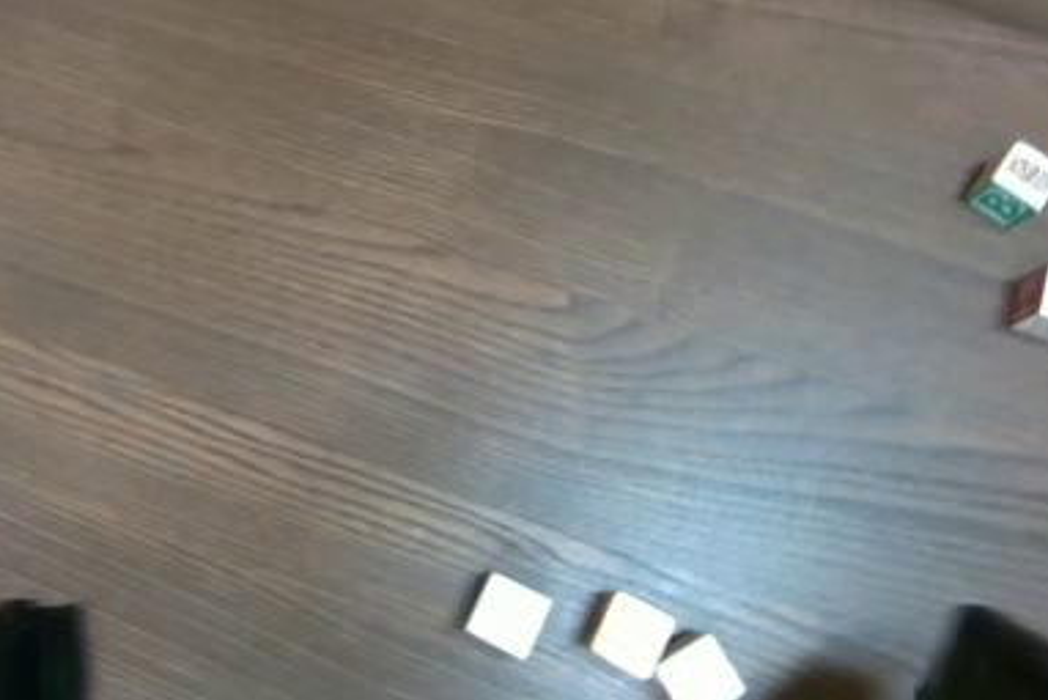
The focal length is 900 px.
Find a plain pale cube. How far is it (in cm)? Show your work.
Pixel: (508, 616)
Edge pixels: (475, 601), (537, 630)
Size in pixels = sqrt((537 - 475)^2 + (630 - 601)^2) = 68 px
Physical size ≈ 3.1 cm
Depth = focal length * physical size / size in pixels = 900 * 3.1 / 68 = 41.0 cm
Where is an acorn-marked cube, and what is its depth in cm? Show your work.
Pixel: (1013, 188)
Edge pixels: (987, 167), (1044, 205)
Size in pixels = sqrt((1044 - 987)^2 + (205 - 167)^2) = 69 px
Physical size ≈ 3.5 cm
Depth = focal length * physical size / size in pixels = 900 * 3.5 / 69 = 45.7 cm
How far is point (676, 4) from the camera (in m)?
0.534
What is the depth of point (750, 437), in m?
0.463
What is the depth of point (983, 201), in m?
0.489
